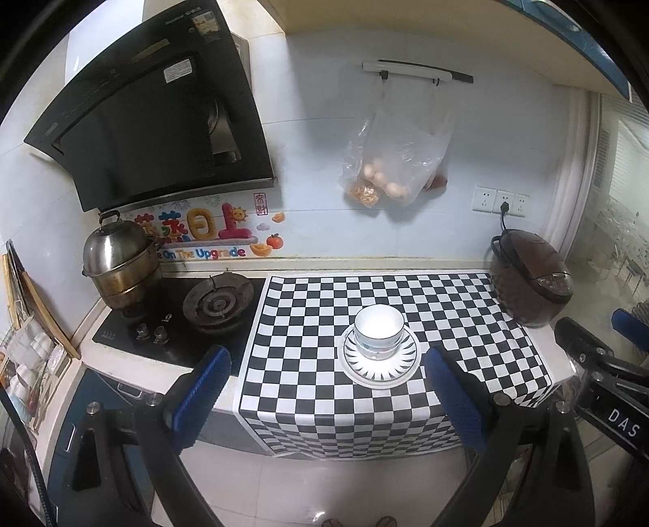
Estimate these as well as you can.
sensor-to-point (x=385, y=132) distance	57cm
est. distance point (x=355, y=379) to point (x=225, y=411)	32cm
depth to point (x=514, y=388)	46cm
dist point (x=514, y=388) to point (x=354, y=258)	69cm
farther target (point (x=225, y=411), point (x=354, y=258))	point (x=354, y=258)
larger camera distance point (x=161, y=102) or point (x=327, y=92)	point (x=327, y=92)
